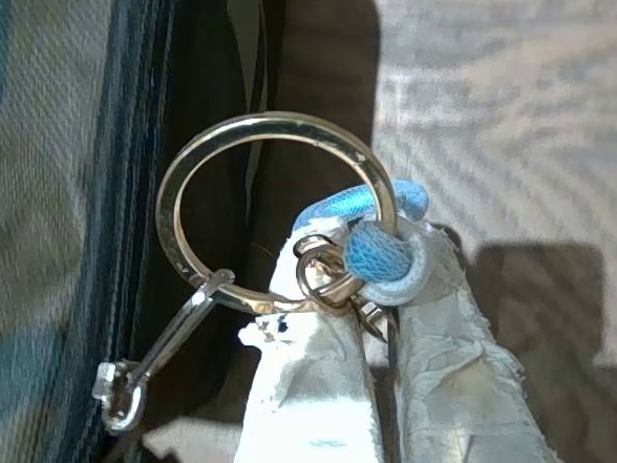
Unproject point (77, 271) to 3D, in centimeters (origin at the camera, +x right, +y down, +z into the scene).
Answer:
(-4.2, 0.7, 12.3)

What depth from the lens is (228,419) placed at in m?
0.290

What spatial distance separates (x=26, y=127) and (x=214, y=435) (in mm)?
200

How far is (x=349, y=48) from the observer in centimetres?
29.4

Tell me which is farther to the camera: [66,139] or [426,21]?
[426,21]

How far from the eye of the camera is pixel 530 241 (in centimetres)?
28.5

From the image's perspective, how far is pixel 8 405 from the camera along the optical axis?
12.2 centimetres

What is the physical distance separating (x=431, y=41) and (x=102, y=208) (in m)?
0.205

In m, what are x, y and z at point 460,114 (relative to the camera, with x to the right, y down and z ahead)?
(0.064, -0.049, 0.290)

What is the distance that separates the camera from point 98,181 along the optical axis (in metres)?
0.123

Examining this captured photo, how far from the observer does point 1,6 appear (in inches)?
4.85

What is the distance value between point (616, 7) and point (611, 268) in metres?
0.107

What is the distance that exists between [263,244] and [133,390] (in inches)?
6.17

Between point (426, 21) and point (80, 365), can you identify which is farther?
point (426, 21)

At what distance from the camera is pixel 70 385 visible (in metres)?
0.123

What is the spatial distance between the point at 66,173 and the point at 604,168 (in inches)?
9.12

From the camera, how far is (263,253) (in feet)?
0.915

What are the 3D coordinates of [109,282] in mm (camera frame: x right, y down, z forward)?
(-36, 9, 124)

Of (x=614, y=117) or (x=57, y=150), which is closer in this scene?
(x=57, y=150)

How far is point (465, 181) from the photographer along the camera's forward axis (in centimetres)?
28.8

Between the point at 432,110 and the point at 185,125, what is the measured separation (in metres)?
0.171
